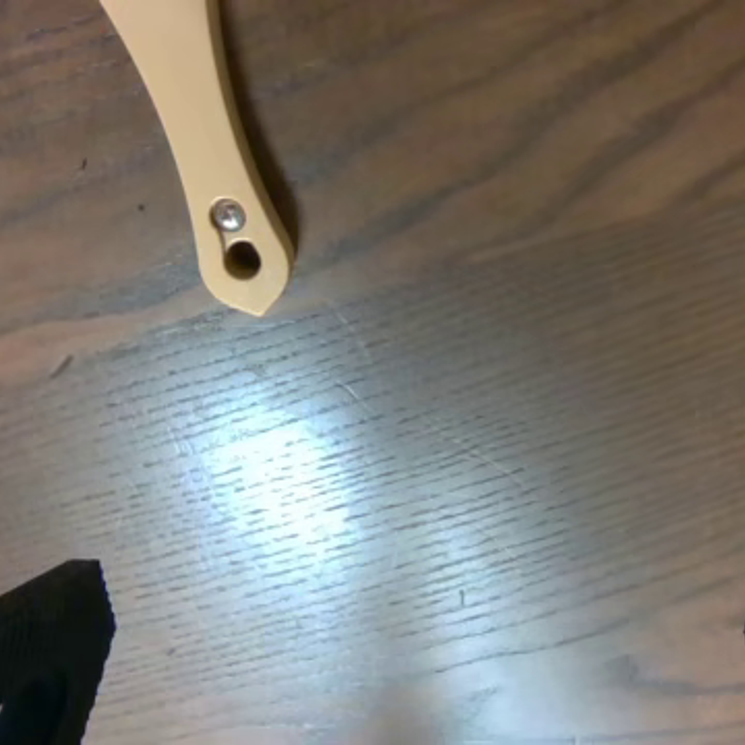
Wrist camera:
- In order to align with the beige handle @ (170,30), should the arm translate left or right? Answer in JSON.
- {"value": "left"}
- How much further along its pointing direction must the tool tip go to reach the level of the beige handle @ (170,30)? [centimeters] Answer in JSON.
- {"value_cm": 10.9}
